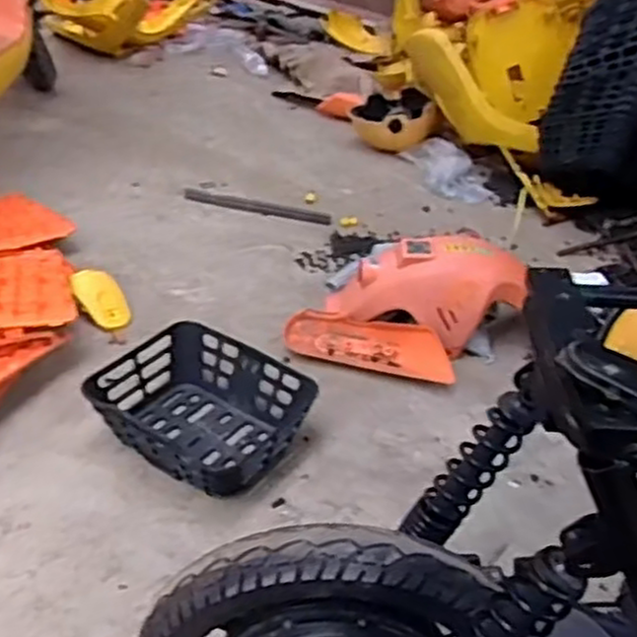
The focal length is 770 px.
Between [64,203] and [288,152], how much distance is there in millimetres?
695

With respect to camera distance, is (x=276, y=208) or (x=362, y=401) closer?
(x=362, y=401)

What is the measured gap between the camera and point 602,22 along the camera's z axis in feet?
7.182

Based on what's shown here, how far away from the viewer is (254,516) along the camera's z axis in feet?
3.948

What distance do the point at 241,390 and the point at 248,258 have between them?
56.0cm

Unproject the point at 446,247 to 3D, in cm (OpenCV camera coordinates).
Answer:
(25.3, -14.0, 151.4)

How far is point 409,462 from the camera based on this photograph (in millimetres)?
1314

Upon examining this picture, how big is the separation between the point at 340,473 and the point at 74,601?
1.466 feet

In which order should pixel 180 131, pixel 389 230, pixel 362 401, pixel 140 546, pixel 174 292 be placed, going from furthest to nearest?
1. pixel 180 131
2. pixel 389 230
3. pixel 174 292
4. pixel 362 401
5. pixel 140 546

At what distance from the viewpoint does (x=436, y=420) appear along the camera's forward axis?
4.603ft

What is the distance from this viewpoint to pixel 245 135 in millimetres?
2386

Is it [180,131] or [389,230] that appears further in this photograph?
[180,131]

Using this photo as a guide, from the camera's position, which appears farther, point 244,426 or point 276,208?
point 276,208

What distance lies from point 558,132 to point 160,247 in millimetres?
1143

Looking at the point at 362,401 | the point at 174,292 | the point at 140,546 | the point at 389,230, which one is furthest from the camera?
the point at 389,230

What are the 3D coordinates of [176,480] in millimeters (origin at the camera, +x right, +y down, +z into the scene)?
(-231, 266, 1254)

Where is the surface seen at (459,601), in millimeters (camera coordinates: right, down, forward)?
(125, 251, 670)

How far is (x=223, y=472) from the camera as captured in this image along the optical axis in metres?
1.173

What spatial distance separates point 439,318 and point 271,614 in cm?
90.3

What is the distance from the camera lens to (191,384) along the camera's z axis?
1408mm

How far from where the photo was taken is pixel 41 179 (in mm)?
2106

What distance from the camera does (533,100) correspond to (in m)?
2.435

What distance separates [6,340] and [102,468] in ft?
0.987
